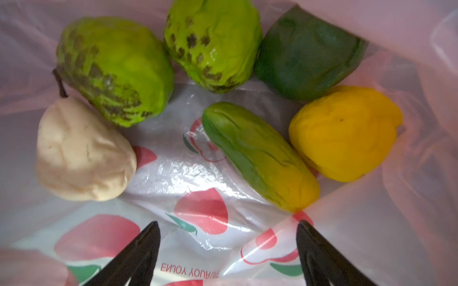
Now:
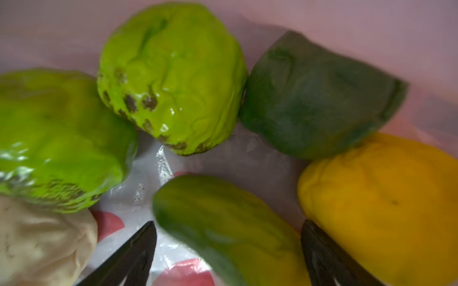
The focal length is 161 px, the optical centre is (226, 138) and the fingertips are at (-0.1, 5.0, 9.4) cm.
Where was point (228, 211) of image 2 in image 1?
[253, 128]
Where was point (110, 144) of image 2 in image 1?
[161, 71]
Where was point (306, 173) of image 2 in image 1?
[293, 116]
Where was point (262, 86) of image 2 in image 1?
[273, 43]
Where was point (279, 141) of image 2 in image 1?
[281, 83]
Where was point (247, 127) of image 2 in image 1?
[259, 77]
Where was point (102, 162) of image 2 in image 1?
[156, 83]
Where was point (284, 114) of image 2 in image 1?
[286, 59]
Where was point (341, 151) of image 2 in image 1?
[317, 96]
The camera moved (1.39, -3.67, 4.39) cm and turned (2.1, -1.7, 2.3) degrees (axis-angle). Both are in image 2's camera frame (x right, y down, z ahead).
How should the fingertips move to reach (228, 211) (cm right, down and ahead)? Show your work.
Match in image 1: (253, 128)
Lens distortion: small, but non-square pixels can throw off triangulation
Estimated depth ≈ 9.0 cm
Right of the camera ≈ 0.1 cm
Down from the camera ≈ 3.8 cm
From the fingertips = (right, down, depth) − fingertips = (0.1, 3.8, 9.0) − (-0.1, 5.0, 9.4) = (0.2, -1.2, -0.4) cm
If I closed now, would that point be between the fingertips? maybe
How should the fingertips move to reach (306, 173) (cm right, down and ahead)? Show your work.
Match in image 1: (293, 116)
Lens distortion: small
Corrected for the turn = (293, 116) rotated by (-2.1, 1.7, -2.3) degrees = (298, 119)
Disparity in y = 119 − 173 = -54 px
Pixels from centre = 119 − 138 = -19 px
Depth = (focal length × move down − pixels from centre × move ahead) ÷ disparity = (161 × (-3.67) − (-19) × 4.39) ÷ (-54) = (-590.87 − (-83.41)) ÷ (-54) = -507.46 ÷ (-54) = 9.4 cm
Right of the camera = (x − centre x) × depth ÷ focal length = (306 − 226) × 9.4 ÷ 161 = 4.7 cm
Down from the camera = (y − centre y) × depth ÷ focal length = (173 − 138) × 9.4 ÷ 161 = 2.0 cm
From the fingertips = (right, down, depth) − fingertips = (4.7, 2.0, 9.4) − (-0.1, 5.0, 9.4) = (4.8, -3.0, 0.0) cm
If I closed now, would that point be between the fingertips? no
